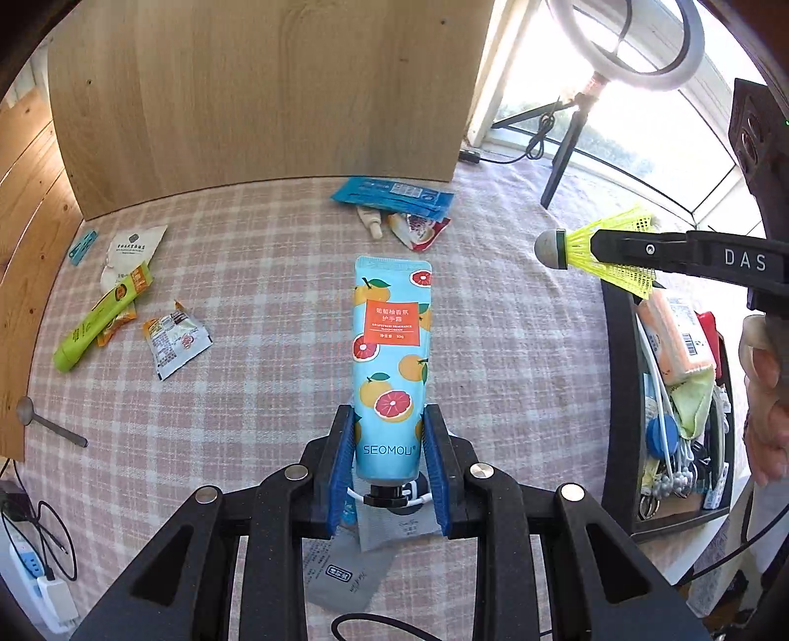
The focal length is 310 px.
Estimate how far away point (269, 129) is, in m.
0.291
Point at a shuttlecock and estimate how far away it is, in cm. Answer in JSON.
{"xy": [557, 248], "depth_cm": 17.0}
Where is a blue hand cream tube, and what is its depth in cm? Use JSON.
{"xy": [393, 312], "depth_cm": 12.2}
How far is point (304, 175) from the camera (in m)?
0.351
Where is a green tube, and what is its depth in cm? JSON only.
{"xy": [135, 283], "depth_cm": 23.5}
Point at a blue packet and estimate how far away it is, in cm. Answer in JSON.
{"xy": [428, 203], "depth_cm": 32.8}
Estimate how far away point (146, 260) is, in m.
0.258
